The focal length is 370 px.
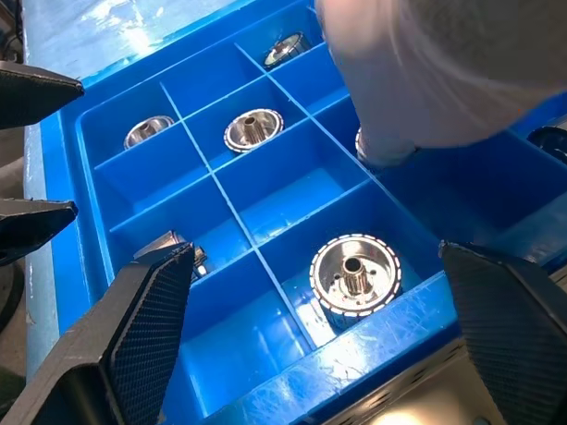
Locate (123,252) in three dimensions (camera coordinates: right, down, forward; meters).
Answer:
(-0.075, 0.019, 0.169)

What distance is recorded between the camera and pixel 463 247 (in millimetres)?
91

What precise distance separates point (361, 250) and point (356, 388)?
6.4 cm

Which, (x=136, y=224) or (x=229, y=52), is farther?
(x=229, y=52)

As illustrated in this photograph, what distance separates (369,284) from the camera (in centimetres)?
14.5

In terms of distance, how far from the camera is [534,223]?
4.40 inches

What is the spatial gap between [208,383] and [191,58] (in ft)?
0.623

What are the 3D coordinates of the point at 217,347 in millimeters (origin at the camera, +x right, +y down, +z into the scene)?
(-30, 61, 164)

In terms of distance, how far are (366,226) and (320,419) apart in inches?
3.60

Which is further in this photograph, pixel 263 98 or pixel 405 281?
pixel 263 98

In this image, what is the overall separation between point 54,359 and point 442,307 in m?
0.094

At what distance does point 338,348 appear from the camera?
3.98 inches

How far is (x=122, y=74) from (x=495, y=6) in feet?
0.695

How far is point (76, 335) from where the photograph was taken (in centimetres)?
6.1

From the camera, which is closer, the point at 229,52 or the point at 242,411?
the point at 242,411

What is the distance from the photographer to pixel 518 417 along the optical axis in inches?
2.81

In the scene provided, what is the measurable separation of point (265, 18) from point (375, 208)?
155mm

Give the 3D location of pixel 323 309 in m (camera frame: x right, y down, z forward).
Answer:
(0.016, 0.040, 0.150)

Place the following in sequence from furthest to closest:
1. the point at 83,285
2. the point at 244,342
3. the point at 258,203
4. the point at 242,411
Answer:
the point at 258,203 → the point at 244,342 → the point at 83,285 → the point at 242,411

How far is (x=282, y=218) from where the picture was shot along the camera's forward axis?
196mm

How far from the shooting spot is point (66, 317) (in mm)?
128

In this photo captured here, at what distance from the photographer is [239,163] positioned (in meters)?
0.178

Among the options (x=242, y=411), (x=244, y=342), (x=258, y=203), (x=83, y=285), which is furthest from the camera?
(x=258, y=203)
